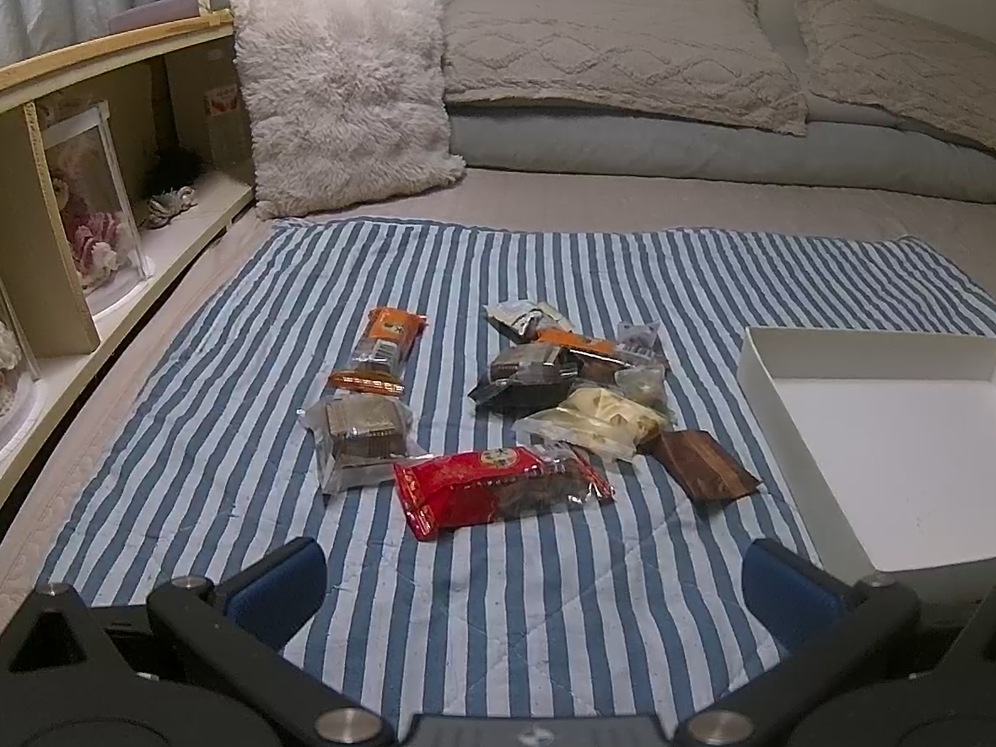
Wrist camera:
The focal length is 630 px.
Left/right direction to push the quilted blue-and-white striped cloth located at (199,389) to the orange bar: right.
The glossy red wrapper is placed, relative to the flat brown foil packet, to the left in this shot.
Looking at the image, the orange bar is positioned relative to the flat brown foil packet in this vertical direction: up.
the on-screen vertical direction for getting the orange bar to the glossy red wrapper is down
